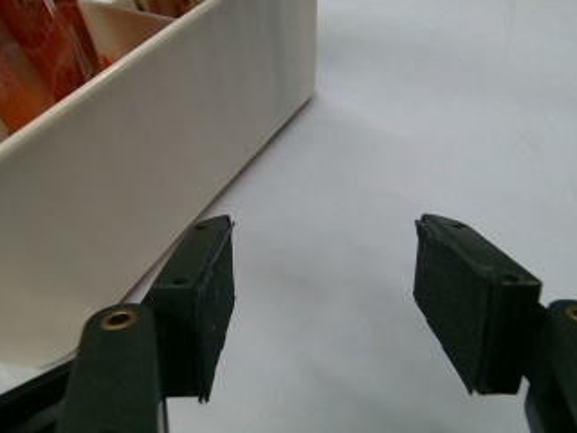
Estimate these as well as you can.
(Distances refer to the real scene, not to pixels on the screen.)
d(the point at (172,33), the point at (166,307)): 9.8 cm.
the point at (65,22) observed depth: 18.2 cm.
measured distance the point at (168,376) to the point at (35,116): 9.2 cm.
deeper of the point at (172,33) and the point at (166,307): The point at (172,33).
